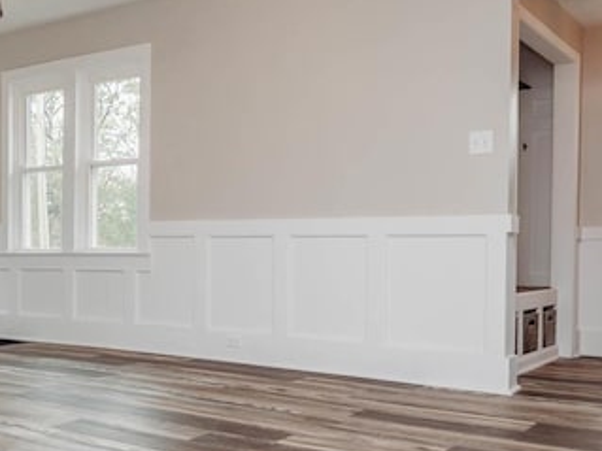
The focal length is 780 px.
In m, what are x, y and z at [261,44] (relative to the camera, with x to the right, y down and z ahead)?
(-0.27, -1.19, 5.27)

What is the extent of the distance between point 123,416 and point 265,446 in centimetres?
80

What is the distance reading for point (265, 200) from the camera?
206 inches

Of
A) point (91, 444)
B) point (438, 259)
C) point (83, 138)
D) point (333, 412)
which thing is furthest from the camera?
point (83, 138)

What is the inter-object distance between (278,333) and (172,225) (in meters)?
1.14

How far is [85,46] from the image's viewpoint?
601 cm

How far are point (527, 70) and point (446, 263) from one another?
2.58m

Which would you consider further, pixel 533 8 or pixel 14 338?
pixel 14 338

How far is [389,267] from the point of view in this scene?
189 inches

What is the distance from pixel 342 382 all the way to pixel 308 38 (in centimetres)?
217

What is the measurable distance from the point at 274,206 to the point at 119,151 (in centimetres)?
149

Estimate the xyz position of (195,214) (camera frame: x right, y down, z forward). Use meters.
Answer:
(-0.75, -0.08, 5.51)

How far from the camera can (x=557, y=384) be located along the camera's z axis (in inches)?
187

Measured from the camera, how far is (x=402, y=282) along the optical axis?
4.76m

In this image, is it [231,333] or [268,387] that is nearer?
[268,387]

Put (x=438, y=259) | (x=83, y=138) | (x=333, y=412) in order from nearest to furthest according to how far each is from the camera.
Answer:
(x=333, y=412)
(x=438, y=259)
(x=83, y=138)

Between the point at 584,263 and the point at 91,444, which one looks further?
the point at 584,263

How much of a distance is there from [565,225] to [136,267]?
3165mm

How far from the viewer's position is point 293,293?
16.7 ft

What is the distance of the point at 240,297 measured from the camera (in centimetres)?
529

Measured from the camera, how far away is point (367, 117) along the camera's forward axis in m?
4.91

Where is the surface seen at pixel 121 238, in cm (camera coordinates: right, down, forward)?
(-138, 10, 592)

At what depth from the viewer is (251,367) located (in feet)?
16.5
